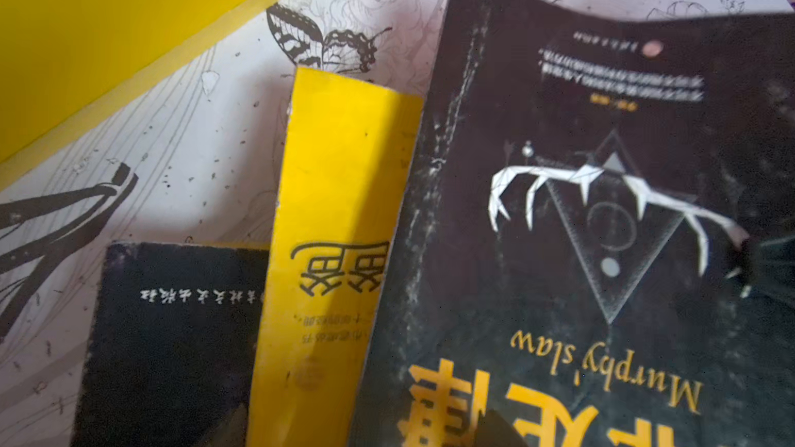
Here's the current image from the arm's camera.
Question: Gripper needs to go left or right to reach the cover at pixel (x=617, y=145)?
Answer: right

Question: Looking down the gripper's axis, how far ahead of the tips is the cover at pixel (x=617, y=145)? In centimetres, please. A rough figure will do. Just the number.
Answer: 7

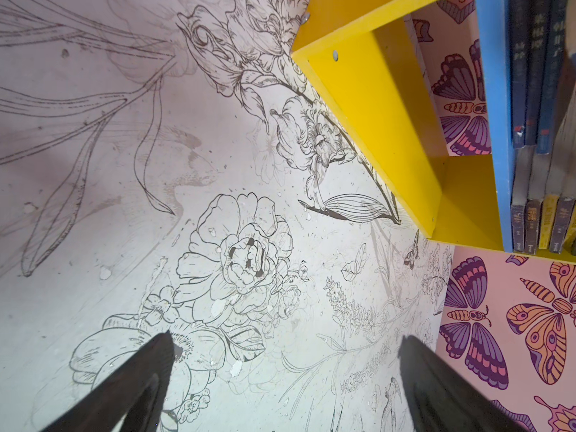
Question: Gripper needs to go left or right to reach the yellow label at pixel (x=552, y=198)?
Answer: right

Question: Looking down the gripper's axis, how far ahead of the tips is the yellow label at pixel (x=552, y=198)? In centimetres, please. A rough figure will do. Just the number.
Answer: 20

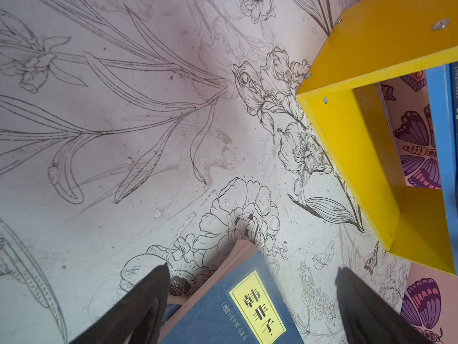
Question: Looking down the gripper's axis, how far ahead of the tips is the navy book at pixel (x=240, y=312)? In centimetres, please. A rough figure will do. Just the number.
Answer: 5

